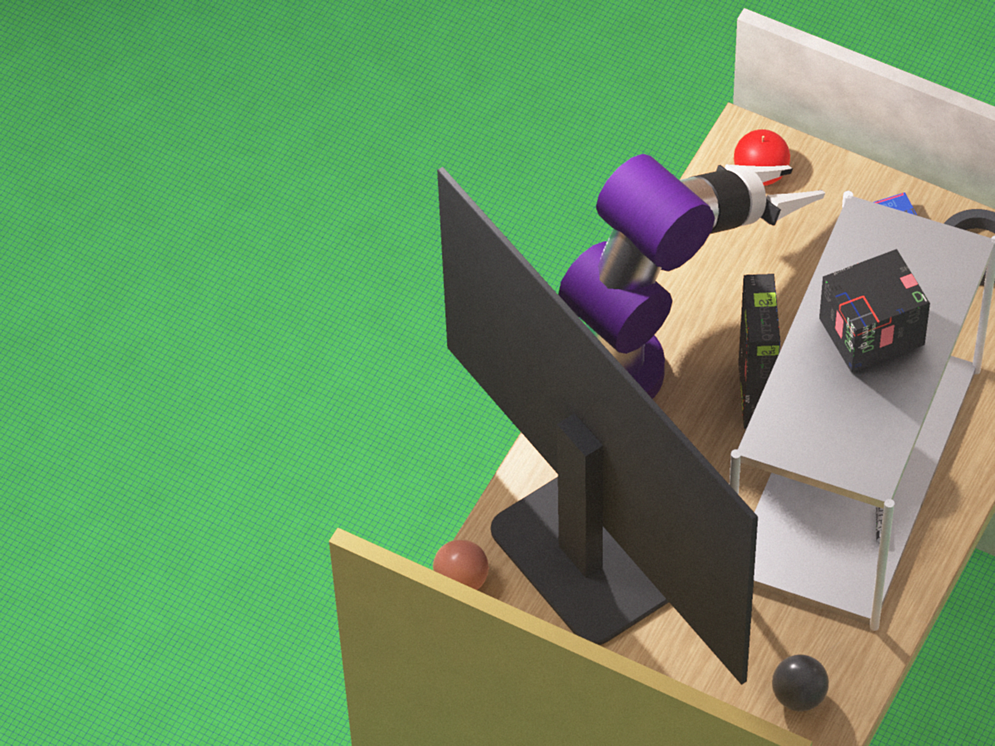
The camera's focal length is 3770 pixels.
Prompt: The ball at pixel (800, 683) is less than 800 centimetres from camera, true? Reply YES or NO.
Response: YES

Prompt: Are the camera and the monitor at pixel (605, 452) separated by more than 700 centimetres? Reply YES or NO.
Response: NO

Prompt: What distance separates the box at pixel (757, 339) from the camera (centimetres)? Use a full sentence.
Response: In this image, the depth of the box at pixel (757, 339) is roughly 449 centimetres.

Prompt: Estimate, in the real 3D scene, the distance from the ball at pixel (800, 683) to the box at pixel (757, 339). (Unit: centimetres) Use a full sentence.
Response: Between the ball at pixel (800, 683) and the box at pixel (757, 339), the distance is 42 centimetres.

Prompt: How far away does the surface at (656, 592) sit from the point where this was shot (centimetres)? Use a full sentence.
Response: The surface at (656, 592) lies at roughly 451 centimetres from the camera.

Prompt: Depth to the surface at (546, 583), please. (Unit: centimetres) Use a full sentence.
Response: Judging by eye, the surface at (546, 583) is 452 centimetres from the camera.

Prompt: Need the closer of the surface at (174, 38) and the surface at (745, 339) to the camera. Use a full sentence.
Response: Between the surface at (174, 38) and the surface at (745, 339), the one more in the foreground is the surface at (745, 339).

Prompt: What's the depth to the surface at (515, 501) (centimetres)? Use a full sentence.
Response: The distance between the camera and the surface at (515, 501) comes out to 460 centimetres.

